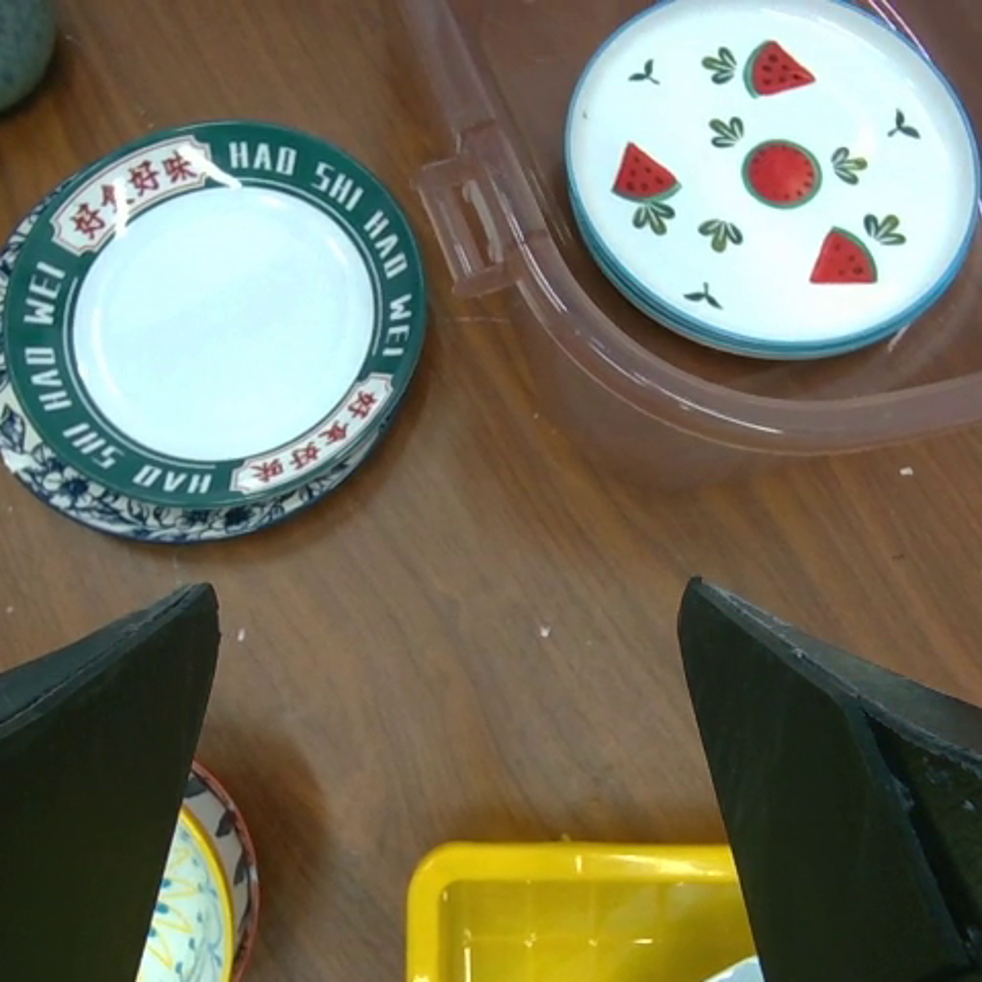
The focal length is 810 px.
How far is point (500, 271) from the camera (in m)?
0.254
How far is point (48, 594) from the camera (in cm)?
37.7
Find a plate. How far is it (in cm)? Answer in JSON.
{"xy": [772, 158], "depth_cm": 40.8}
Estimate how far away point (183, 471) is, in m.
0.366
